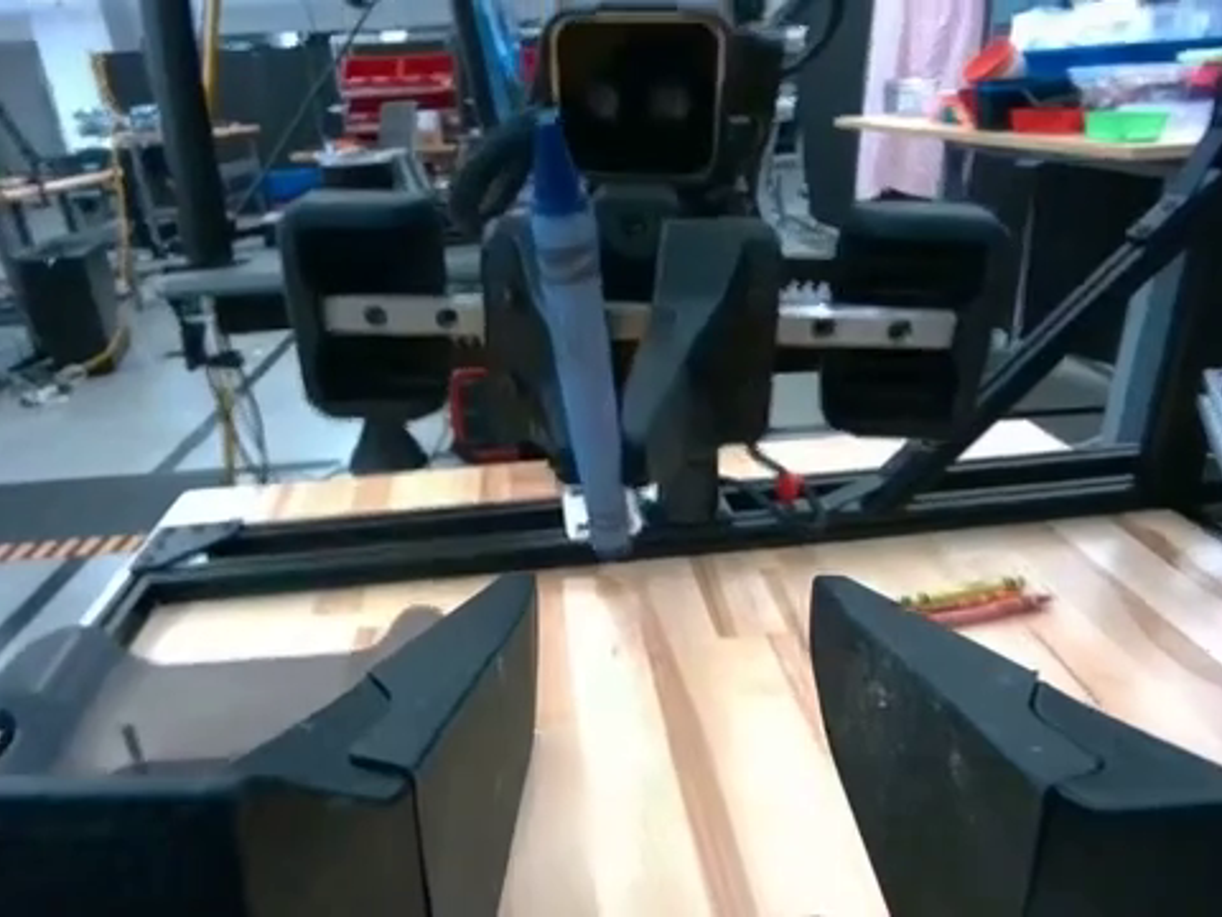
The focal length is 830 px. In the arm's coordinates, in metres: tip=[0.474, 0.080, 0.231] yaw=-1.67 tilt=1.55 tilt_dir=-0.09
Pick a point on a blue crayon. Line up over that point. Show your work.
Blue crayon: pixel (574, 334)
Where the gripper would land: below the picture
Gap right in the picture ~ -0.012 m
Gap up in the picture ~ 0.028 m
Picture right, in the arm's axes = (cos(yaw), sin(yaw)) = (cos(-1.67), sin(-1.67)) = (-0.099, -0.995)
Picture up, in the arm's axes = (-sin(yaw), cos(yaw)) = (0.995, -0.099)
Move = gap right * picture right + gap up * picture up = -0.012 * (-0.099, -0.995) + 0.028 * (0.995, -0.099) = (0.029, 0.009) m
Target = tip + move = (0.474, 0.080) + (0.029, 0.009) = (0.503, 0.089) m
Length of the move = sqrt(0.029**2 + 0.009**2) = 0.030 m
Lined up already (within 0.02 m)? 0.030 >= 0.02, so no
